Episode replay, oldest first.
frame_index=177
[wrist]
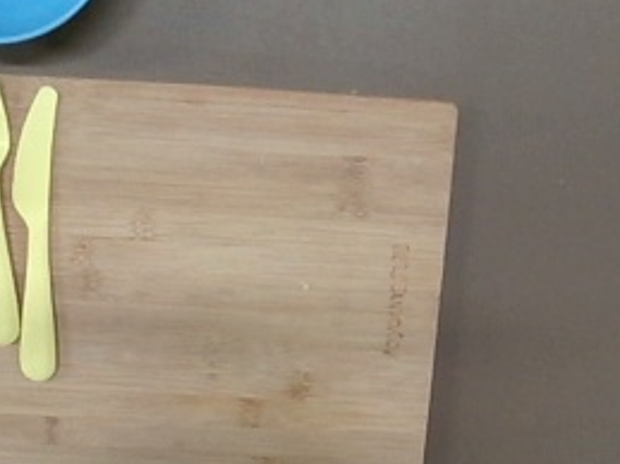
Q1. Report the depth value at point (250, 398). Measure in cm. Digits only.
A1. 56.2

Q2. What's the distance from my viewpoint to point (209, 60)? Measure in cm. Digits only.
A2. 54.9

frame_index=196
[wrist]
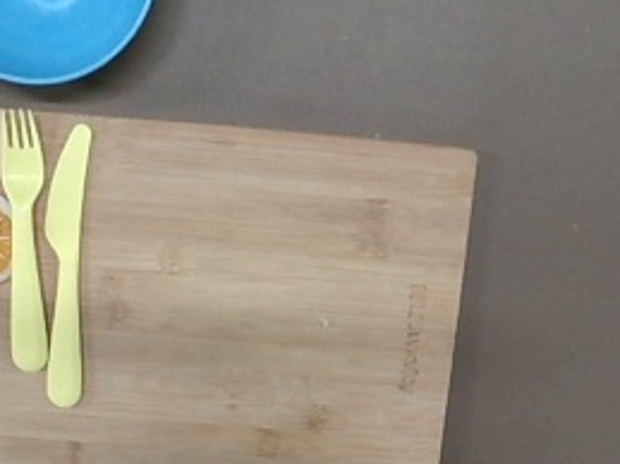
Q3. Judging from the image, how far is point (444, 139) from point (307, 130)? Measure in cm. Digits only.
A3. 8.3

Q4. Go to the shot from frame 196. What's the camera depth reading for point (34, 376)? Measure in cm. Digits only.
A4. 56.9

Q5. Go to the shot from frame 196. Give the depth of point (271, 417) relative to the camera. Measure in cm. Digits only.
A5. 57.7

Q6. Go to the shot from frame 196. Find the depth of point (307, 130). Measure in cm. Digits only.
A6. 57.2

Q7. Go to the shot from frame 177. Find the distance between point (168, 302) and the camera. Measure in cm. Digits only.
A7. 55.3

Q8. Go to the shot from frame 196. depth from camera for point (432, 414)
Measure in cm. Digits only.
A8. 58.0

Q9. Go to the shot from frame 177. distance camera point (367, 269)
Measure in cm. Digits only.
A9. 55.4

